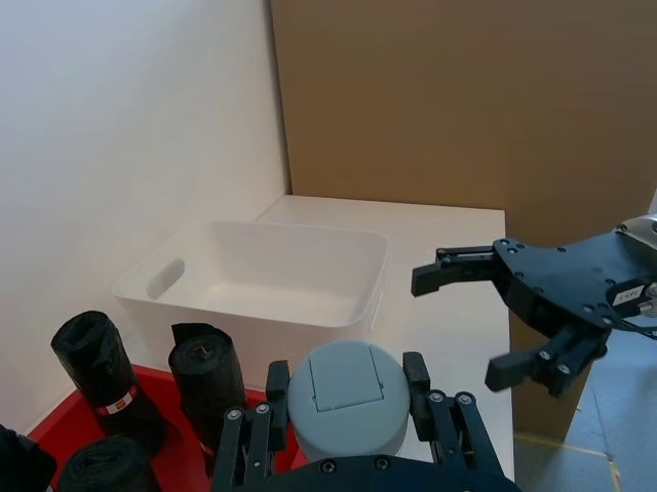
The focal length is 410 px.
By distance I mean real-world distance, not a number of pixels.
distance from point (x=586, y=261) to point (x=178, y=404): 0.376 meters
estimated depth of point (x=162, y=145): 0.586 meters
greater camera distance (point (x=586, y=261), point (x=438, y=167)): point (x=438, y=167)
range to point (x=202, y=432): 0.306 meters
